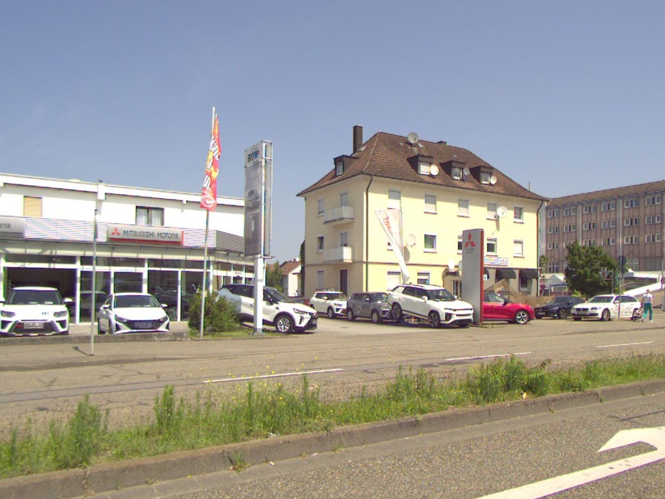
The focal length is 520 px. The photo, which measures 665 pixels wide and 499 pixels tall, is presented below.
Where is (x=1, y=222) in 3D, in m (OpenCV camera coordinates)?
(-13.32, -1.05, 20.80)

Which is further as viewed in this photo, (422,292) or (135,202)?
(135,202)

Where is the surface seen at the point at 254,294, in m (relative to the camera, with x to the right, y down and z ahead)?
(-2.70, 1.50, 17.83)

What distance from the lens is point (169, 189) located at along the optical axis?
29328 mm

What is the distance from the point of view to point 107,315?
15.4m

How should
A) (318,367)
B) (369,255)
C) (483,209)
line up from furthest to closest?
1. (483,209)
2. (369,255)
3. (318,367)

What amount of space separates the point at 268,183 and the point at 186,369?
9002mm

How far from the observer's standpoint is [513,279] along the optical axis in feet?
145

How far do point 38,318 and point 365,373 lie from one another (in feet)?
33.9

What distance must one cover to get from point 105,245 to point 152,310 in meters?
8.71

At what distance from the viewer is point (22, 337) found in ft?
43.6

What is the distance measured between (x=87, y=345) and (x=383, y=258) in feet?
89.1

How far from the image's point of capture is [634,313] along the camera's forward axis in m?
27.5

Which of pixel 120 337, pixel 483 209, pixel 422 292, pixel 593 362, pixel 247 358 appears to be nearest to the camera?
pixel 593 362

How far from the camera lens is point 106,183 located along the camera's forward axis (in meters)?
27.7

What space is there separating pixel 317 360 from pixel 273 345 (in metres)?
2.97

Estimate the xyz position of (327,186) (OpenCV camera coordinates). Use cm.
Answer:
(-36, -471, 4059)

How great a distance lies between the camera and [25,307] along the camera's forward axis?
46.7 ft

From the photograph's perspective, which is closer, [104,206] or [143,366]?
[143,366]

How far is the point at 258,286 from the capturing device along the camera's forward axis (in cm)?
1793

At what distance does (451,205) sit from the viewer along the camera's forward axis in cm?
4090

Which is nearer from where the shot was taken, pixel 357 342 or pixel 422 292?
pixel 357 342

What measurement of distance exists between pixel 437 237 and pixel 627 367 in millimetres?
32659
